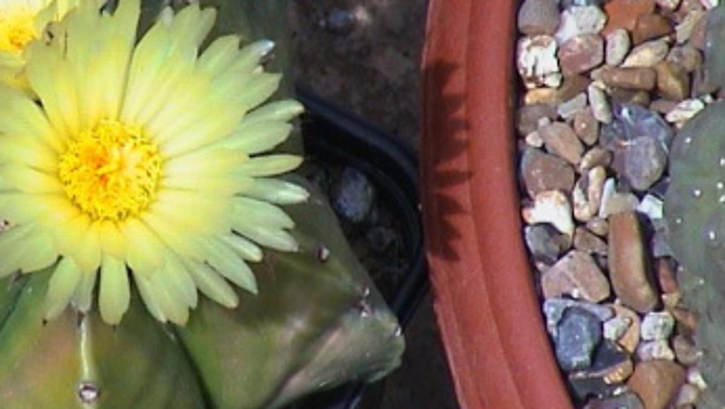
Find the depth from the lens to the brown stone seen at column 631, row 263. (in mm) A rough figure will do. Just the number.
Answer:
414
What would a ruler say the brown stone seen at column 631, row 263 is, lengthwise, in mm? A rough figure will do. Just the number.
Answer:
15
